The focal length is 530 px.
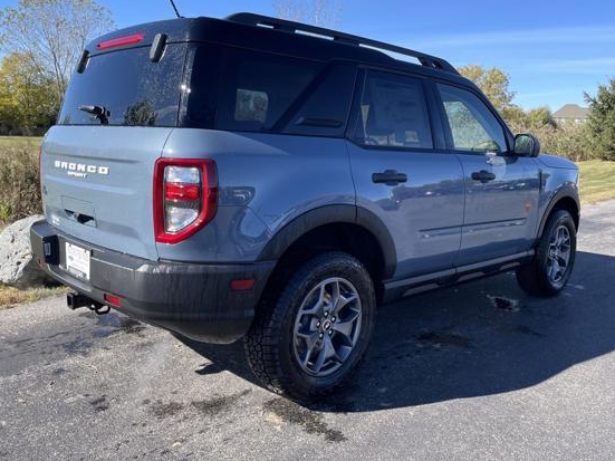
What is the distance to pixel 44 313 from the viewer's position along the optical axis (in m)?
4.45

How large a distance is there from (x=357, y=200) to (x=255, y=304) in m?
0.89

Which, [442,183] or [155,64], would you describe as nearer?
[155,64]

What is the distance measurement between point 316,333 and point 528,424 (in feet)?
4.20

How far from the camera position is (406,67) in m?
3.69

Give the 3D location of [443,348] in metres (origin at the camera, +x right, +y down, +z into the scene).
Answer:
(1.02, 0.88, 3.95)

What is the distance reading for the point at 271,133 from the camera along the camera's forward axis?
279 centimetres

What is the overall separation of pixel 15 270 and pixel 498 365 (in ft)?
13.9

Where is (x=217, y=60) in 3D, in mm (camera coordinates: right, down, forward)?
(-457, -858, 2639)

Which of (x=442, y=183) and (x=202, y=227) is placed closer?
(x=202, y=227)

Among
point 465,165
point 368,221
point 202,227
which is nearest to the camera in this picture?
point 202,227

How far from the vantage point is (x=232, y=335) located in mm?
2723

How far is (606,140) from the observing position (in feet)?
92.6

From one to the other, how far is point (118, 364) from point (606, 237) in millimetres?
8036

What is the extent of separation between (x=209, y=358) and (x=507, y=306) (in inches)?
114

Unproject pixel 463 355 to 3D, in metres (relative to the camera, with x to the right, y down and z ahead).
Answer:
(1.14, 0.91, 3.85)

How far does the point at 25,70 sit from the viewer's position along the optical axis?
36.0 m

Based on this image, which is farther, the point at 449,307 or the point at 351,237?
the point at 449,307

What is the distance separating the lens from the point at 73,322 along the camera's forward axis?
4275 mm

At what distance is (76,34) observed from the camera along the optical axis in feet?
101

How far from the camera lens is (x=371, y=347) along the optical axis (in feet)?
13.0

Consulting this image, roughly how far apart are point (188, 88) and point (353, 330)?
5.70 feet

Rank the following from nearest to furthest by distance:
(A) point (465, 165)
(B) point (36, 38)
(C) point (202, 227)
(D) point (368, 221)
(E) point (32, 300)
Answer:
(C) point (202, 227), (D) point (368, 221), (A) point (465, 165), (E) point (32, 300), (B) point (36, 38)
